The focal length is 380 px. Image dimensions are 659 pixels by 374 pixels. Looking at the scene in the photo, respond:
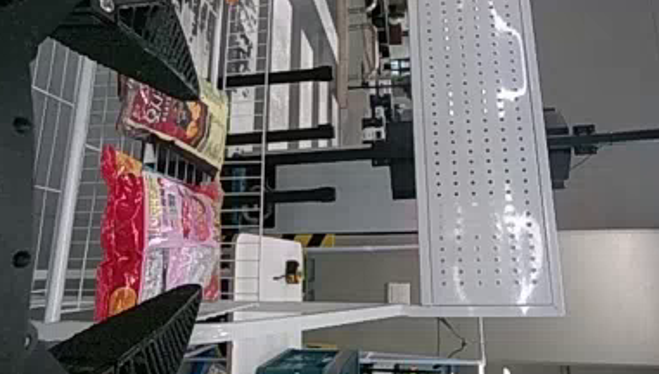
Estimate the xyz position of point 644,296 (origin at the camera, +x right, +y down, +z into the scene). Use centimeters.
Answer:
(164.1, 57.3, 185.4)

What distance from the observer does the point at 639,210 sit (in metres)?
2.26

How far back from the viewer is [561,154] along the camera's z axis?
141.6cm

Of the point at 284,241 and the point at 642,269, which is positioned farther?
the point at 642,269

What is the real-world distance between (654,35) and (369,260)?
2183mm

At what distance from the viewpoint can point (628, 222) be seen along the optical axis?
2363mm

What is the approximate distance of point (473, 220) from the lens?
53.9 centimetres

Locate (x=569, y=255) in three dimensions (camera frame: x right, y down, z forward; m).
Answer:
(1.317, 0.375, 1.975)

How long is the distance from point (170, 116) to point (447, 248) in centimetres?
41.2

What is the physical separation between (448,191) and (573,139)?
1103 mm

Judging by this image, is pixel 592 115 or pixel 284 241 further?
pixel 592 115

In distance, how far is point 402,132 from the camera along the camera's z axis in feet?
5.12

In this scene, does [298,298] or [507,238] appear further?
[298,298]

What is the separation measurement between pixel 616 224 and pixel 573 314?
3.301 feet

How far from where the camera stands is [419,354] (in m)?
2.04

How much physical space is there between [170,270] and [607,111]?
3134 mm

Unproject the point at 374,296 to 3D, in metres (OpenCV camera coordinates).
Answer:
(0.262, 0.636, 2.156)

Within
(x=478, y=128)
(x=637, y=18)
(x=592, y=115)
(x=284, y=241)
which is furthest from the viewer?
(x=592, y=115)

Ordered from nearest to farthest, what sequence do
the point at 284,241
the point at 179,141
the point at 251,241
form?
the point at 179,141, the point at 251,241, the point at 284,241

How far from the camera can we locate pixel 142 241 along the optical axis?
406 millimetres

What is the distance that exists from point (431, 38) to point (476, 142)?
19.4 centimetres

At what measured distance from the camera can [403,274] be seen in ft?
7.04

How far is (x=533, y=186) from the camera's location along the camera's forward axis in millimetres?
533
